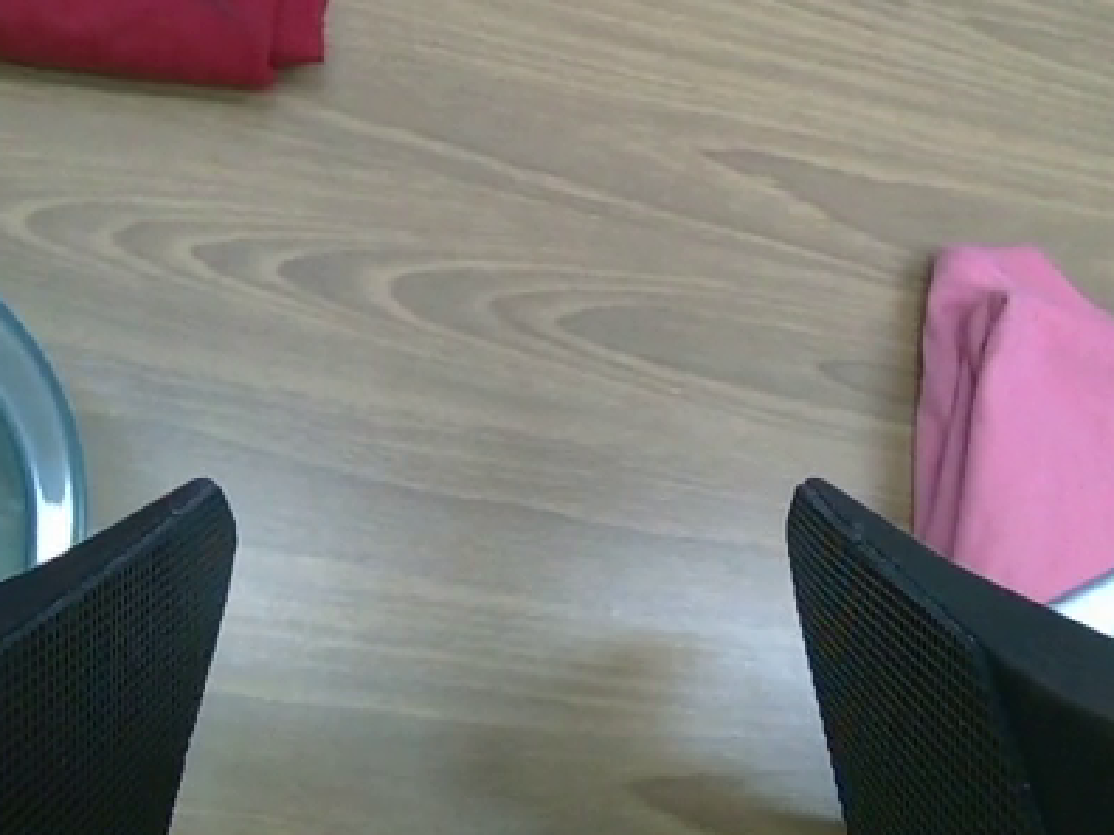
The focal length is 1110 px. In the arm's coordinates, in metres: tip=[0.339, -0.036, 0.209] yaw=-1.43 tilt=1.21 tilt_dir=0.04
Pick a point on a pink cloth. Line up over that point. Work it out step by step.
Pink cloth: pixel (1090, 445)
Where the gripper would land: (365, 634)
Offset right in the image ≈ 0.254 m
Offset up in the image ≈ 0.069 m
Image right, in the arm's axes = (cos(yaw), sin(yaw)) = (cos(-1.43), sin(-1.43)) = (0.140, -0.990)
Image up, in the arm's axes = (-sin(yaw), cos(yaw)) = (0.990, 0.140)
Move = offset right × image right + offset up × image up = 0.254 × (0.140, -0.990) + 0.069 × (0.990, 0.140) = (0.104, -0.242) m
Target = tip + move = (0.339, -0.036) + (0.104, -0.242) = (0.443, -0.278) m
Length of the move = √(0.104² + (-0.242)²) = 0.263 m
Lined up to begin with (within 0.02 m)? 0.263 ≥ 0.02, so no
